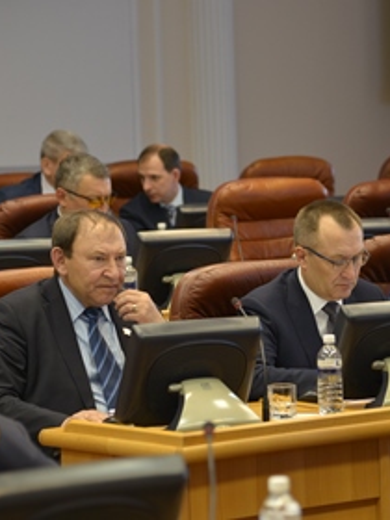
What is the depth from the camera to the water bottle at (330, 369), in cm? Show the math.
Edge pixels: (330, 333), (330, 413)
True size parallel to the image plane ≈ 21.2 cm
Size in the image = 413 - 333 = 80 px
Focal length ≈ 2590 px
Distance from the camera = focal length · true size / size in the image = 2590 · 21.2 / 80 = 686.4 cm
